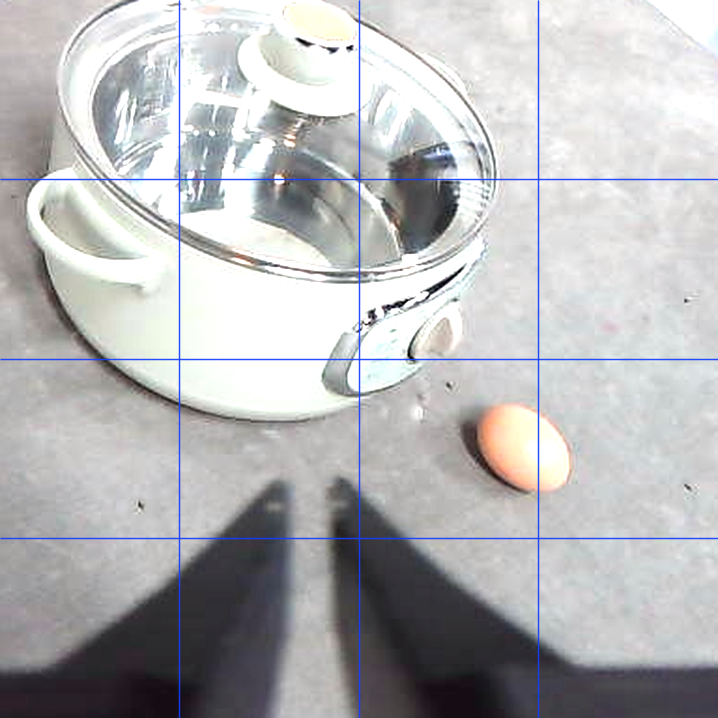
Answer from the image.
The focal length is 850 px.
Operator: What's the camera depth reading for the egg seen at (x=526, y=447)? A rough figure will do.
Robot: Looks like 48cm.
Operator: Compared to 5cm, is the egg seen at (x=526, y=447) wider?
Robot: Yep
